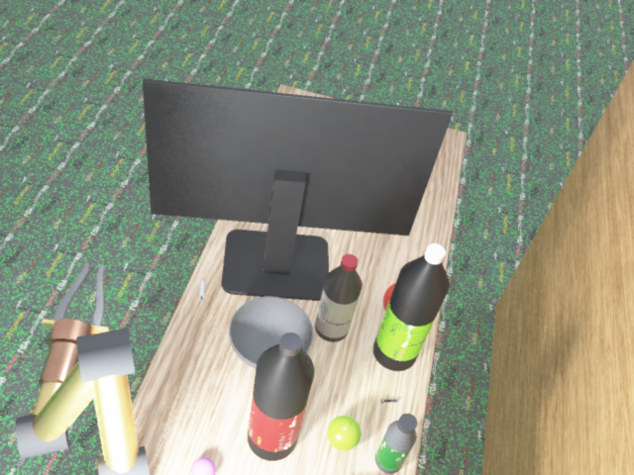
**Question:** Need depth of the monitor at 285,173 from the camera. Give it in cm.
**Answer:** The depth is 126cm.

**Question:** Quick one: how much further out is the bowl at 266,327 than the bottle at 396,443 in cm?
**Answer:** Just about 23cm.

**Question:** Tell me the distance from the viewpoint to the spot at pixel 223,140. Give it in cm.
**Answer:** 121cm.

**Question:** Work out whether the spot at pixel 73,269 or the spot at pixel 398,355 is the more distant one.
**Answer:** It's the spot at pixel 73,269.

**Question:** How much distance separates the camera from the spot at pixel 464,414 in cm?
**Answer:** It's roughly 206cm from the lens.

